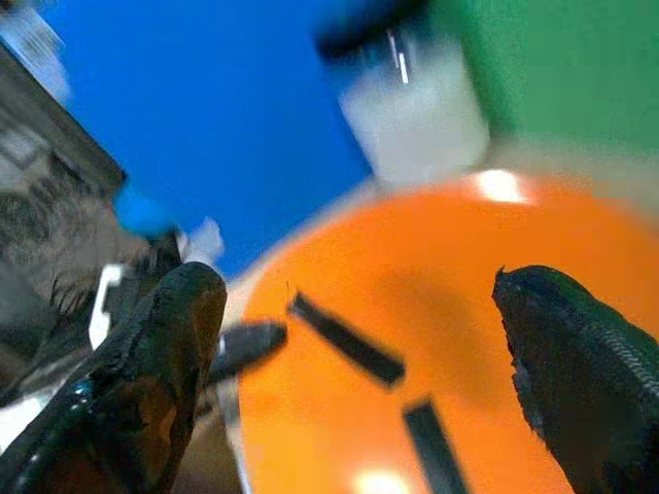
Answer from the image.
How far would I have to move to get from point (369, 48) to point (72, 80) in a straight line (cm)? roughly 24.0 cm
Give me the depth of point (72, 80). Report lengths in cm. Its depth is about 33.7 cm.
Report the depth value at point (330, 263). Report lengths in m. Maybe 0.287 m.
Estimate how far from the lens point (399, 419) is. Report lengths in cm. It's 21.0 cm away.
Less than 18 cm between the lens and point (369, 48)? no
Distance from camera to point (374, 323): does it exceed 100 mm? yes
